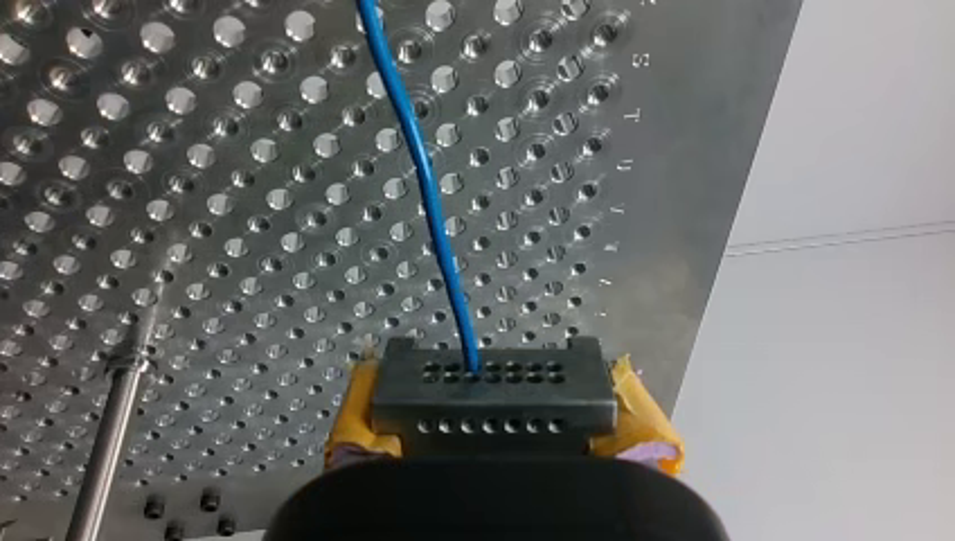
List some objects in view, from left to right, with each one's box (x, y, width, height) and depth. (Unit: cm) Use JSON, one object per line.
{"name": "metal rod", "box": [65, 361, 84, 180], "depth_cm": 24.1}
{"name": "black bolt", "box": [144, 496, 20, 25], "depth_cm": 36.9}
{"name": "black bolt", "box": [200, 489, 21, 23], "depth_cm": 37.1}

